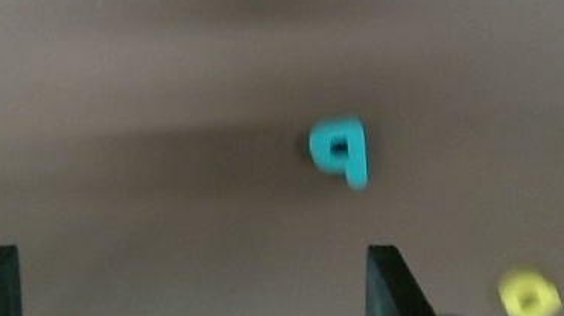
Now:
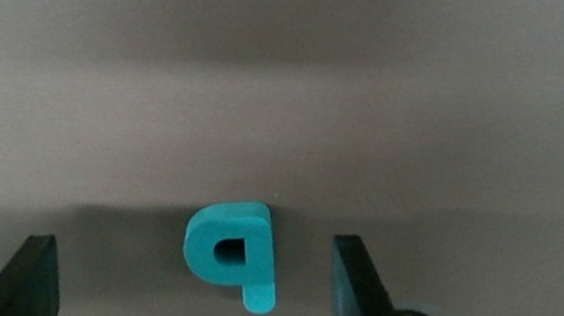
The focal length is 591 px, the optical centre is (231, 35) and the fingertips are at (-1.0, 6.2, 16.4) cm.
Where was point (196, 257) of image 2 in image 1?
[319, 156]
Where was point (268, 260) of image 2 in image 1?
[362, 155]
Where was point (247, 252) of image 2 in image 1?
[349, 151]
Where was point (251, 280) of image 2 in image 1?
[352, 169]
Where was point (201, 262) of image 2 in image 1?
[322, 159]
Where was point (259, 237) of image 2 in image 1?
[356, 141]
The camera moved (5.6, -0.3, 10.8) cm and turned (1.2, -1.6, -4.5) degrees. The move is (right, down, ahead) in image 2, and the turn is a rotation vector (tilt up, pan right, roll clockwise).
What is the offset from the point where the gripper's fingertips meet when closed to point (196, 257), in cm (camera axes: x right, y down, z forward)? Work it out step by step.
In image 1: (319, 156)
Lens distortion: small
Corrected for the turn = (319, 156) rotated by (-1.2, 1.6, 4.5) degrees = (326, 177)
Parallax in x = 326 − 196 = 130 px
Pixels from centre = 326 − 231 = 95 px
Depth = (focal length × move right − pixels from centre × move ahead) ÷ parallax = (591 × 5.6 − 95 × 10.8) ÷ 130 = (3309.6 − 1026) ÷ 130 = 2283.6 ÷ 130 = 17.6 cm
Right of the camera = (x − centre x) × depth ÷ focal length = (196 − 231) × 17.6 ÷ 591 = -1.0 cm
Down from the camera = (y − centre y) × depth ÷ focal length = (257 − 35) × 17.6 ÷ 591 = 6.6 cm
From the fingertips = (right, down, depth) − fingertips = (-1.0, 6.6, 17.6) − (-1.0, 6.2, 16.4) = (0.0, 0.4, 1.2) cm
Between the fingers? maybe
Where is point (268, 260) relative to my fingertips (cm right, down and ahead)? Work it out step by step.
In image 1: (362, 155)
Lens distortion: small
Corrected for the turn = (362, 155) rotated by (-1.2, 1.6, 4.5) degrees = (370, 179)
Parallax in x = 370 − 268 = 102 px
Pixels from centre = 370 − 231 = 139 px
Depth = (focal length × move right − pixels from centre × move ahead) ÷ parallax = (591 × 5.6 − 139 × 10.8) ÷ 102 = (3309.6 − 1501.2) ÷ 102 = 1808.4 ÷ 102 = 17.7 cm
Right of the camera = (x − centre x) × depth ÷ focal length = (268 − 231) × 17.7 ÷ 591 = 1.1 cm
Down from the camera = (y − centre y) × depth ÷ focal length = (260 − 35) × 17.7 ÷ 591 = 6.7 cm
From the fingertips = (right, down, depth) − fingertips = (1.1, 6.7, 17.7) − (-1.0, 6.2, 16.4) = (2.1, 0.5, 1.3) cm
Between the fingers? maybe
